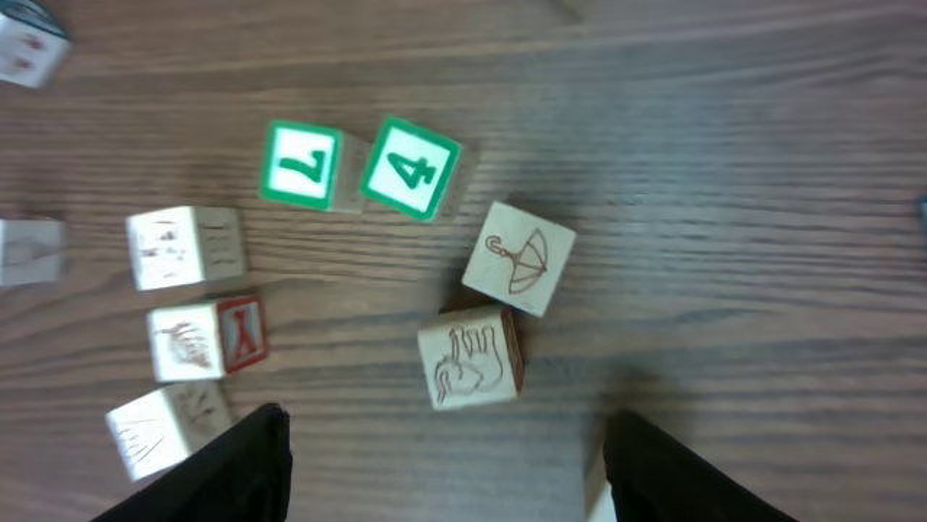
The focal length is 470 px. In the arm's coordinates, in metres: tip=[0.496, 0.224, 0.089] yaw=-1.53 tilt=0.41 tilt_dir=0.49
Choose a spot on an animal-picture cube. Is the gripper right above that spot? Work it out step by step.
Animal-picture cube: at (471, 364)
Going straight down, the gripper lands at: (495, 351)
Offset right in the image ≈ -0.009 m
Offset up in the image ≈ -0.006 m
Image right, in the arm's axes = (cos(yaw), sin(yaw)) = (cos(-1.53), sin(-1.53)) = (0.041, -0.999)
Image up, in the arm's axes = (-sin(yaw), cos(yaw)) = (0.999, 0.041)
Move = offset right * image right + offset up * image up = -0.009 * (0.041, -0.999) + (-0.006) * (0.999, 0.041) = (-0.006, 0.009) m
Goal = tip + move = (0.496, 0.224) + (-0.006, 0.009) = (0.490, 0.233) m
Distance to move = sqrt((-0.006)^2 + 0.009^2) = 0.011 m
Lined up (within 0.02 m)? 0.011 < 0.02, so yes
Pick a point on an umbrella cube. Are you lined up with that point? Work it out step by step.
Umbrella cube: at (520, 257)
Going straight down, the gripper lands at: (495, 351)
Offset right in the image ≈ 0.007 m
Offset up in the image ≈ 0.032 m
Image right, in the arm's axes = (cos(yaw), sin(yaw)) = (cos(-1.53), sin(-1.53)) = (0.041, -0.999)
Image up, in the arm's axes = (-sin(yaw), cos(yaw)) = (0.999, 0.041)
Move = offset right * image right + offset up * image up = 0.007 * (0.041, -0.999) + 0.032 * (0.999, 0.041) = (0.032, -0.006) m
Goal = tip + move = (0.496, 0.224) + (0.032, -0.006) = (0.528, 0.218) m
Distance to move = sqrt(0.032^2 + (-0.006)^2) = 0.033 m
Lined up (within 0.02 m)? 0.033 >= 0.02, so no
